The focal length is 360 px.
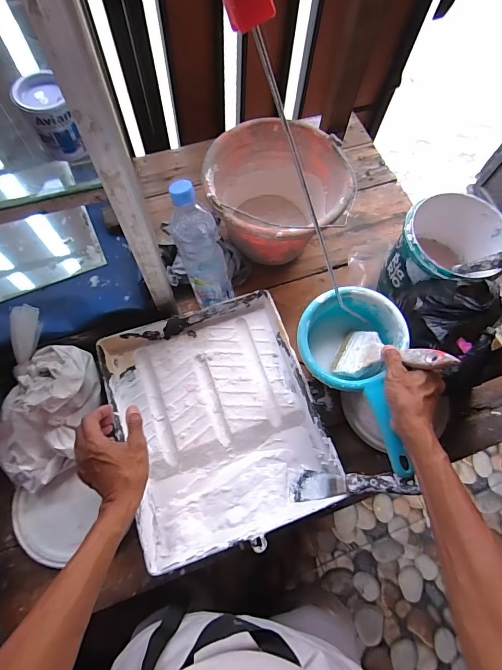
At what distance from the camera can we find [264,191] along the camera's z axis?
2.449 feet

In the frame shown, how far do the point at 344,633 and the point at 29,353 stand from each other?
27.76 inches

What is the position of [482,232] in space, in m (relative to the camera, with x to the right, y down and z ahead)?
(0.402, -0.178, 0.632)

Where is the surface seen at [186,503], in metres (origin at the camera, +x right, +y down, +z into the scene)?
(-0.099, 0.257, 0.555)

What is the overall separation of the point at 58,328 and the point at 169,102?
0.633 m

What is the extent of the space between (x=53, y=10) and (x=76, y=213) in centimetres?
53.3

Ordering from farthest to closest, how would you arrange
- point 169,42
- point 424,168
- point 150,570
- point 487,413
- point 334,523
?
point 424,168 → point 334,523 → point 169,42 → point 487,413 → point 150,570

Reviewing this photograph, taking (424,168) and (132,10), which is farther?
(424,168)

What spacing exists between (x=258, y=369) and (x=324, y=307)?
15.7 cm

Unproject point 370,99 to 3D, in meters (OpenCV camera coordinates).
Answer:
(0.367, -0.722, 1.121)

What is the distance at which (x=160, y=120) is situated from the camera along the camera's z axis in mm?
915

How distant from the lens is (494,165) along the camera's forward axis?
1651 mm

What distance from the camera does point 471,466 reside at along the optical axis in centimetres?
134.7

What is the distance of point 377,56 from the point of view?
1038 mm

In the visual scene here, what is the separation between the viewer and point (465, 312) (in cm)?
48.7

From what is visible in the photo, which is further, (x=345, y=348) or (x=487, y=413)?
(x=487, y=413)

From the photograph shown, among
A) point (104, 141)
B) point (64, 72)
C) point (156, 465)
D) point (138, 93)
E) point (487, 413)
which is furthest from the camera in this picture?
point (138, 93)

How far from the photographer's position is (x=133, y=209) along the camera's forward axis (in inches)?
15.40

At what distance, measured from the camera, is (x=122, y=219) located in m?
0.392

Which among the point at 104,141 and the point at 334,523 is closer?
the point at 104,141

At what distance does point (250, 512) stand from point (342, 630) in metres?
0.301

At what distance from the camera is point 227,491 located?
1.832ft

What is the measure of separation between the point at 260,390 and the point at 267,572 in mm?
803
